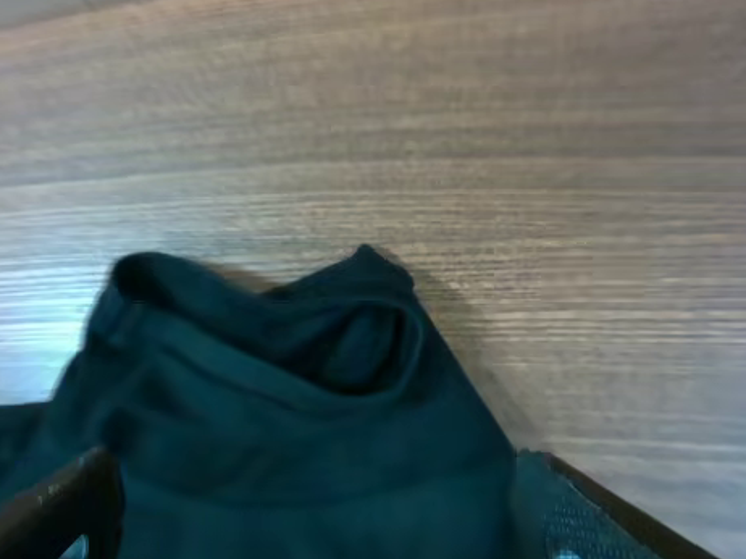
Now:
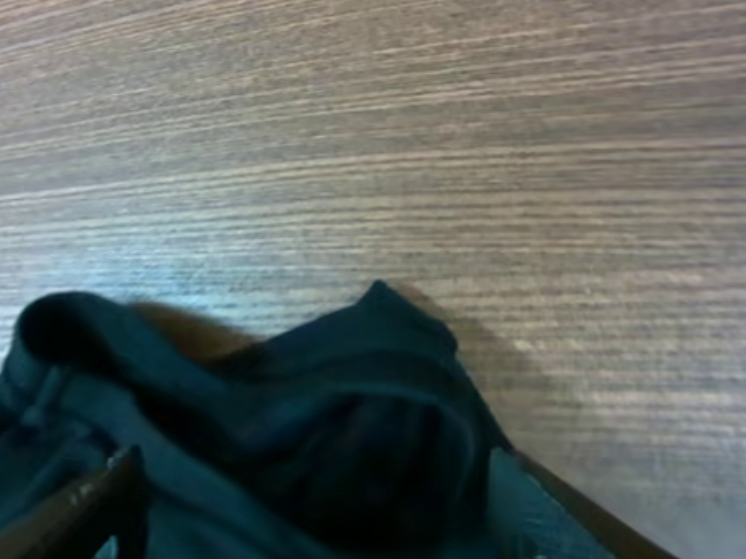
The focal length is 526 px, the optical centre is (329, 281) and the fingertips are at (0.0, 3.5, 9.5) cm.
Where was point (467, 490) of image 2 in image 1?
[420, 358]
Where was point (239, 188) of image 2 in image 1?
[263, 181]
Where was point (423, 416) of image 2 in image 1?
[395, 315]
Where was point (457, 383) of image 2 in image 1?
[413, 307]
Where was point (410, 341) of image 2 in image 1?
[387, 278]
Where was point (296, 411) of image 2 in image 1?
[314, 317]
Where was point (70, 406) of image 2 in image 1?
[147, 331]
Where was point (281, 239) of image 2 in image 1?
[294, 218]
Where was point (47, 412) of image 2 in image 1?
[129, 336]
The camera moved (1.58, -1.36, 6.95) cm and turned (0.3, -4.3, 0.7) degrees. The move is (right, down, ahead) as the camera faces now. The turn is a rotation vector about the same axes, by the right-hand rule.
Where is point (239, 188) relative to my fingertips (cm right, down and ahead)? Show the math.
In image 1: (263, 181)
Lens distortion: small
With the camera's turn undone = (263, 181) rotated by (-0.3, 4.3, -0.7) degrees = (302, 185)
Parallax in x = 302 - 239 = 63 px
Pixels from centre = 302 - 329 = -27 px
Depth = (focal length · move right - pixels from centre · move ahead) / parallax = (526 · 1.58 - (-27) · 6.95) / 63 = (831.08 - (-187.65)) / 63 = 1018.73 / 63 = 16.2 cm
Right of the camera = (x - centre x) · depth / focal length = (239 - 329) · 16.2 / 526 = -2.8 cm
Down from the camera = (y - centre y) · depth / focal length = (188 - 281) · 16.2 / 526 = -2.9 cm
From the fingertips = (right, down, depth) - fingertips = (-2.8, -2.9, 16.2) - (0.0, 3.5, 9.5) = (-2.8, -6.4, 6.7) cm
Between the fingers? no
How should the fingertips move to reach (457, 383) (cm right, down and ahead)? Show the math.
In image 1: (413, 307)
Lens distortion: small
With the camera's turn undone = (413, 307) rotated by (-0.3, 4.3, -0.7) degrees = (454, 309)
Parallax in y = 309 - 383 = -74 px
Pixels from centre = 309 - 281 = 28 px
Depth = (focal length · move down - pixels from centre · move ahead) / parallax = (526 · (-1.36) - 28 · 6.95) / (-74) = (-715.36 - 194.6) / (-74) = -909.96 / (-74) = 12.3 cm
Right of the camera = (x - centre x) · depth / focal length = (457 - 329) · 12.3 / 526 = 3.0 cm
Down from the camera = (y - centre y) · depth / focal length = (383 - 281) · 12.3 / 526 = 2.4 cm
From the fingertips = (right, down, depth) - fingertips = (3.0, 2.4, 12.3) - (0.0, 3.5, 9.5) = (3.0, -1.1, 2.8) cm
Between the fingers? no
